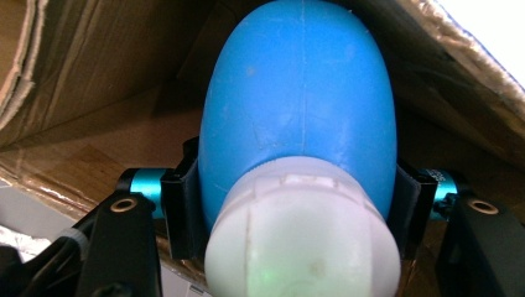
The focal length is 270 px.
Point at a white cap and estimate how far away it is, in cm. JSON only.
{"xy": [301, 244], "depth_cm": 5.1}
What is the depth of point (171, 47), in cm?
16.7
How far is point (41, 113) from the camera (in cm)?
8.2
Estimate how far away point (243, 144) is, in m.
0.073
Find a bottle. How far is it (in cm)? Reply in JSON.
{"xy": [297, 144], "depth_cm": 7.0}
